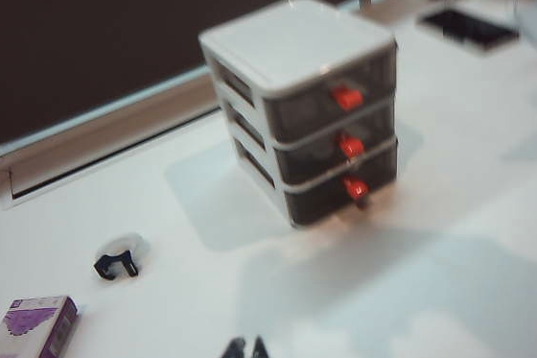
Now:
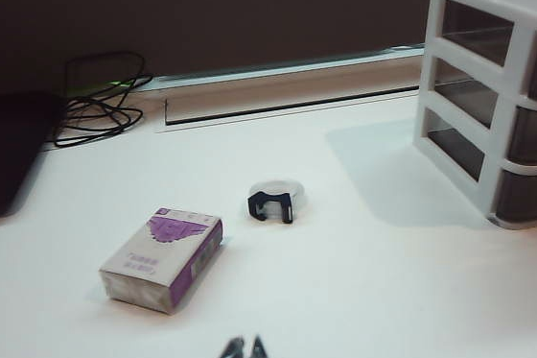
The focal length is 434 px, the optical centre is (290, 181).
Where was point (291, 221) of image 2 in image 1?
[136, 273]
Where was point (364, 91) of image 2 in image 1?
[198, 113]
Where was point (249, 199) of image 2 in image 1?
[95, 264]
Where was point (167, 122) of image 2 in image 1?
[14, 195]
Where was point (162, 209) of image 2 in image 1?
[15, 302]
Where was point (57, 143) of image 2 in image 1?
out of view
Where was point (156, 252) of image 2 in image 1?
[15, 347]
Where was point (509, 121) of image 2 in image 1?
[274, 157]
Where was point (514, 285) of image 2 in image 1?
[305, 279]
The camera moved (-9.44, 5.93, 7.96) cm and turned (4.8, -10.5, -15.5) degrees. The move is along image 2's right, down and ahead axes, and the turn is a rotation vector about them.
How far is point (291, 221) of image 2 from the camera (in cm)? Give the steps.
Match in image 1: (136, 273)
Lens distortion: small
Without the rotation = (136, 273) rotated by (-4.8, 10.5, 15.5) degrees = (196, 273)
Disparity in x = 196 − 291 = -95 px
Pixels from centre = 196 − 290 = -94 px
Depth = (focal length × move right − pixels from centre × move ahead) ÷ disparity = (434 × (-9.44) − (-94) × 7.96) ÷ (-95) = (-4096.96 − (-748.24)) ÷ (-95) = -3348.72 ÷ (-95) = 35.2 cm
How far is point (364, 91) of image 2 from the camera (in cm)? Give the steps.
Match in image 1: (198, 113)
Lens distortion: small
Without the rotation = (198, 113) rotated by (-4.8, 10.5, 15.5) degrees = (294, 140)
Disparity in x = 294 − 364 = -70 px
Pixels from centre = 294 − 290 = 4 px
Depth = (focal length × move right − pixels from centre × move ahead) ÷ disparity = (434 × (-9.44) − 4 × 7.96) ÷ (-70) = (-4096.96 − 31.84) ÷ (-70) = -4128.8 ÷ (-70) = 59.0 cm
